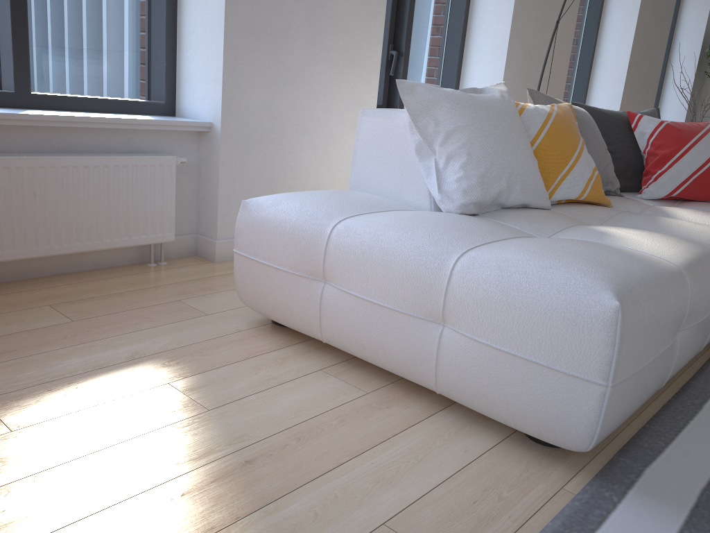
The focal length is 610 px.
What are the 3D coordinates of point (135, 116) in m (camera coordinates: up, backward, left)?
(0.61, -2.51, 0.90)

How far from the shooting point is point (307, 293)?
5.92 feet

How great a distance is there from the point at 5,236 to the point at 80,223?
0.26 meters

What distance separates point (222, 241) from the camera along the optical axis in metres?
2.71

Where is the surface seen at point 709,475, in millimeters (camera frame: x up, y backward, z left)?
(-465, -1372, -792)

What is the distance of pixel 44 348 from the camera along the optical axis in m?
1.72

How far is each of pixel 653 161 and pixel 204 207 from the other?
2.08 m

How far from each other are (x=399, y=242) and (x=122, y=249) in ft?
4.66

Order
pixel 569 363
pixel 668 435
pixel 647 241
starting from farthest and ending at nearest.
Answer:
pixel 647 241 > pixel 668 435 > pixel 569 363

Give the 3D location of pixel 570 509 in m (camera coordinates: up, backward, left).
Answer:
(-0.48, -1.21, -0.42)

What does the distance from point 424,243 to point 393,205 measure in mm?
474

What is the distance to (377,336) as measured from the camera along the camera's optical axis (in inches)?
64.8

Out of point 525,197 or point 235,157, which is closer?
point 525,197

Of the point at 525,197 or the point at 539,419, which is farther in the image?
the point at 525,197

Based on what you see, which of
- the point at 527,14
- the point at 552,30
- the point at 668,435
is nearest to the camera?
the point at 668,435

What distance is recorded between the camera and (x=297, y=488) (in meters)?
1.21

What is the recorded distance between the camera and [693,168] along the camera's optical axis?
2812mm

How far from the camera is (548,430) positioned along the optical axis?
1357 mm

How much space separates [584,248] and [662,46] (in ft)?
19.3

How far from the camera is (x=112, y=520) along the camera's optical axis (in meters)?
1.07

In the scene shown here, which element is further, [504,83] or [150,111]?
[150,111]

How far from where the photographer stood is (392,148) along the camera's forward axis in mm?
2178

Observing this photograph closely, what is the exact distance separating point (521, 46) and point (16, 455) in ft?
13.1
